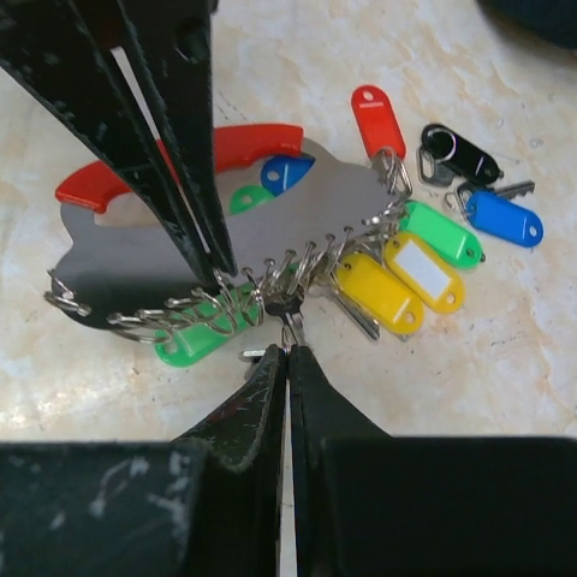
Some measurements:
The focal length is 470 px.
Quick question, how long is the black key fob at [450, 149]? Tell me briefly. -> From one end to the other, the black key fob at [450, 149] is roughly 1.9 in.
